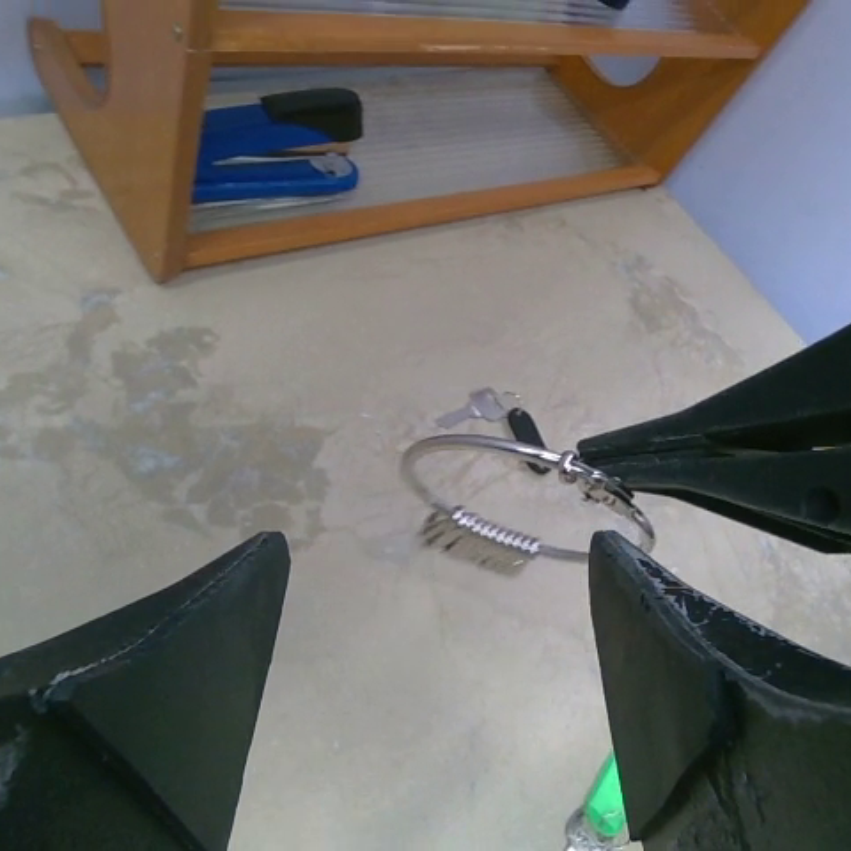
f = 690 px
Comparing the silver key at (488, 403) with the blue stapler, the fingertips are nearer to the silver key.
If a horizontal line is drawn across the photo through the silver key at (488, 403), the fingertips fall below it.
